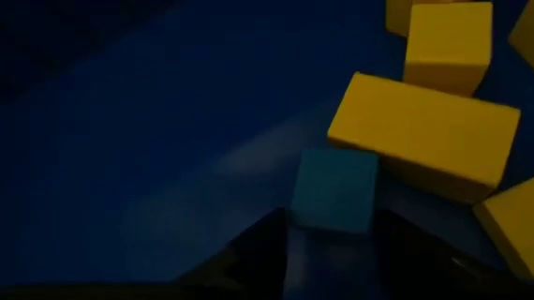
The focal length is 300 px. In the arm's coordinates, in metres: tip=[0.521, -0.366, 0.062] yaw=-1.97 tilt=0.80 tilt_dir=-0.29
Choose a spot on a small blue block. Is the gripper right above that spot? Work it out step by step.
Small blue block: at (334, 190)
Spot straight below the gripper: (331, 221)
Error right in the image ~ 0.002 m
Error up in the image ~ 0.008 m
Image right, in the arm's axes = (cos(yaw), sin(yaw)) = (cos(-1.97), sin(-1.97)) = (-0.389, -0.921)
Image up, in the arm's axes = (-sin(yaw), cos(yaw)) = (0.921, -0.389)
Move = error right * image right + error up * image up = 0.002 * (-0.389, -0.921) + 0.008 * (0.921, -0.389) = (0.007, -0.005) m
Goal = tip + move = (0.521, -0.366) + (0.007, -0.005) = (0.528, -0.371) m
Length of the move = sqrt(0.007**2 + (-0.005)**2) = 0.009 m
Lined up (within 0.02 m)? 0.009 < 0.02, so yes
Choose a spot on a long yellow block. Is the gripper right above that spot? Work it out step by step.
Long yellow block: at (422, 136)
Spot straight below the gripper: (331, 221)
Error right in the image ~ 0.030 m
Error up in the image ~ 0.021 m
Image right, in the arm's axes = (cos(yaw), sin(yaw)) = (cos(-1.97), sin(-1.97)) = (-0.389, -0.921)
Image up, in the arm's axes = (-sin(yaw), cos(yaw)) = (0.921, -0.389)
Move = error right * image right + error up * image up = 0.030 * (-0.389, -0.921) + 0.021 * (0.921, -0.389) = (0.008, -0.036) m
Goal = tip + move = (0.521, -0.366) + (0.008, -0.036) = (0.529, -0.402) m
Length of the move = sqrt(0.008**2 + (-0.036)**2) = 0.037 m
Lined up (within 0.02 m)? 0.037 >= 0.02, so no
